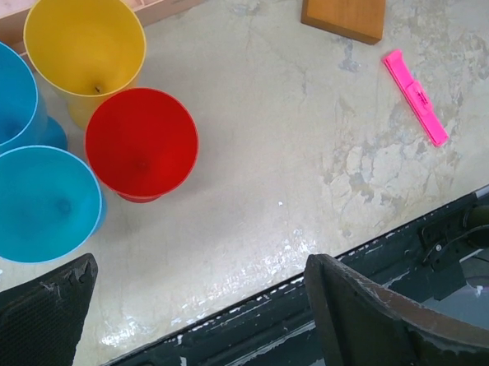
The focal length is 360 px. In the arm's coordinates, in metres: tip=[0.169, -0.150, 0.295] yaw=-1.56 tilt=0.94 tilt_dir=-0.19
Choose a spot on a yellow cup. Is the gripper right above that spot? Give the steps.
Yellow cup: pixel (84, 37)
Spot straight below the gripper: (155, 240)
Gap right in the picture: about -0.074 m
Gap up in the picture: about 0.181 m
Picture right, in the arm's axes = (cos(yaw), sin(yaw)) = (cos(-1.56), sin(-1.56)) = (0.011, -1.000)
Picture up, in the arm's axes = (-sin(yaw), cos(yaw)) = (1.000, 0.011)
Move = gap right * picture right + gap up * picture up = -0.074 * (0.011, -1.000) + 0.181 * (1.000, 0.011) = (0.180, 0.076) m
New position = tip + move = (0.169, -0.150) + (0.180, 0.076) = (0.349, -0.074) m
Distance to move = sqrt(0.180^2 + 0.076^2) = 0.195 m
Lined up (within 0.02 m)? 0.195 >= 0.02, so no
